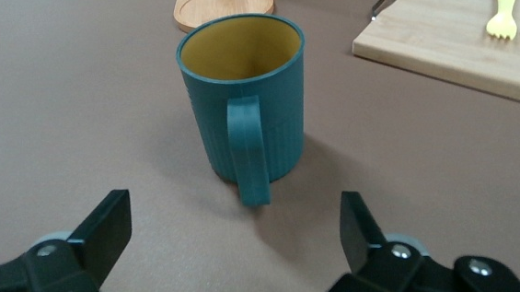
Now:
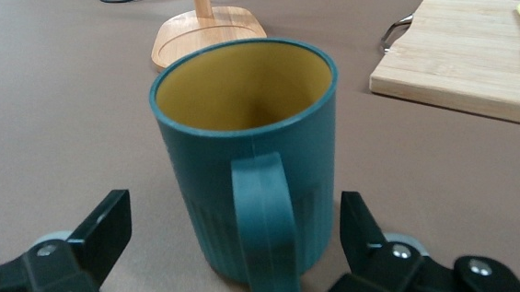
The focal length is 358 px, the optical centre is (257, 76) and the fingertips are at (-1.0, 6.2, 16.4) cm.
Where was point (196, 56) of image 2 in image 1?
[209, 26]
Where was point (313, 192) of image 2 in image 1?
[283, 124]
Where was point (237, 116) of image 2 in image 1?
[235, 70]
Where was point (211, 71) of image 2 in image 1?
[220, 36]
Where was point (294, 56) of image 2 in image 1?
[279, 29]
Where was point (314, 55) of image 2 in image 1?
[292, 29]
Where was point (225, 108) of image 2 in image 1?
[228, 64]
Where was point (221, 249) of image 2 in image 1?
[221, 158]
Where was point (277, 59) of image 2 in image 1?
[267, 30]
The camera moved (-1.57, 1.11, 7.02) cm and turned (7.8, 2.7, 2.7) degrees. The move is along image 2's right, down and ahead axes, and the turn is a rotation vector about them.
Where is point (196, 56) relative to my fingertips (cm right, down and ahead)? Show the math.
In image 1: (209, 26)
Lens distortion: small
With the camera's turn undone = (209, 26) rotated by (-7.8, -2.7, -2.7) degrees = (191, 78)
Parallax in y = 78 - 56 = 22 px
Pixels from centre = 78 - 76 = 2 px
Depth = (focal length * move down - pixels from centre * move ahead) / parallax = (358 * 1.11 - 2 * 7.02) / 22 = (397.38 - 14.04) / 22 = 383.34 / 22 = 17.4 cm
Right of the camera = (x - centre x) * depth / focal length = (196 - 257) * 17.4 / 358 = -3.0 cm
Down from the camera = (y - centre y) * depth / focal length = (56 - 76) * 17.4 / 358 = -1.0 cm
Offset = (right, down, depth) - fingertips = (-3.0, -1.0, 17.4) - (-1.0, 6.2, 16.4) = (-2.0, -7.2, 1.0) cm
Is that point where the fingertips would close? no
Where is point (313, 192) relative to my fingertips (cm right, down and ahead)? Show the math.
In image 1: (283, 124)
Lens distortion: small
With the camera's turn undone = (283, 124) rotated by (-7.8, -2.7, -2.7) degrees = (270, 174)
Parallax in x = 270 - 313 = -43 px
Pixels from centre = 270 - 257 = 13 px
Depth = (focal length * move right - pixels from centre * move ahead) / parallax = (358 * (-1.57) - 13 * 7.02) / (-43) = (-562.06 - 91.26) / (-43) = -653.32 / (-43) = 15.2 cm
Right of the camera = (x - centre x) * depth / focal length = (313 - 257) * 15.2 / 358 = 2.4 cm
Down from the camera = (y - centre y) * depth / focal length = (192 - 76) * 15.2 / 358 = 4.9 cm
Offset = (right, down, depth) - fingertips = (2.4, 4.9, 15.2) - (-1.0, 6.2, 16.4) = (3.4, -1.3, -1.2) cm
Is that point where the fingertips would close? maybe
